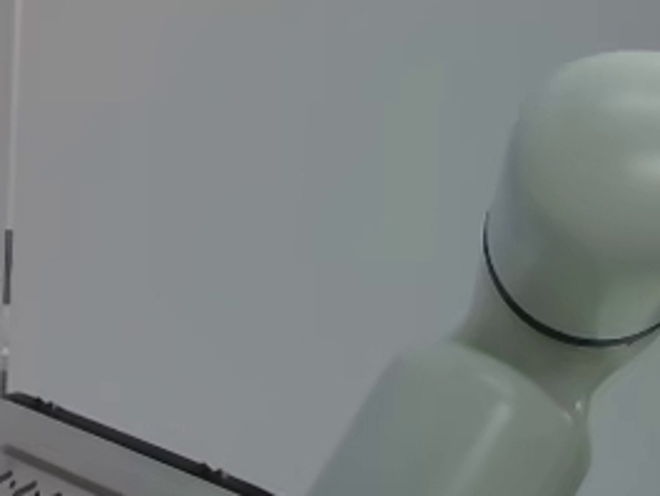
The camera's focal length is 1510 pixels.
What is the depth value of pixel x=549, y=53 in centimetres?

I'd say 80.9 cm.

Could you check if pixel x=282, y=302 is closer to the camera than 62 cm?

No

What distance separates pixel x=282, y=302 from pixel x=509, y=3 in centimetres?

I'd say 20.3 cm.

